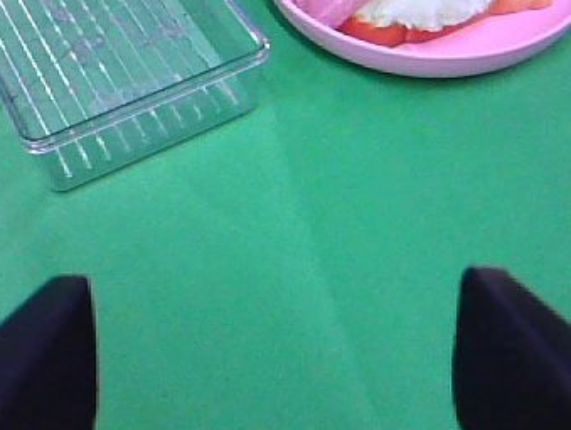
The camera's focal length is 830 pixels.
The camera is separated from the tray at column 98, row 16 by 19.7 in.
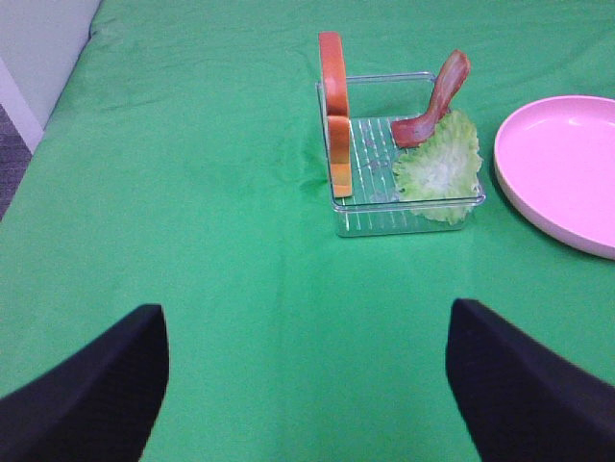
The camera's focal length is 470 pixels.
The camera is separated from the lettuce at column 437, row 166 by 19.1 in.
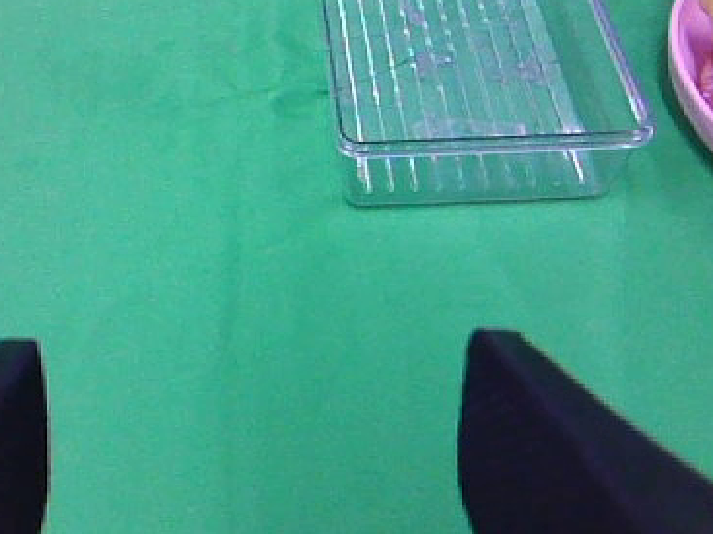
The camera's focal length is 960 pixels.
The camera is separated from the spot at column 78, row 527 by 14.0 in.
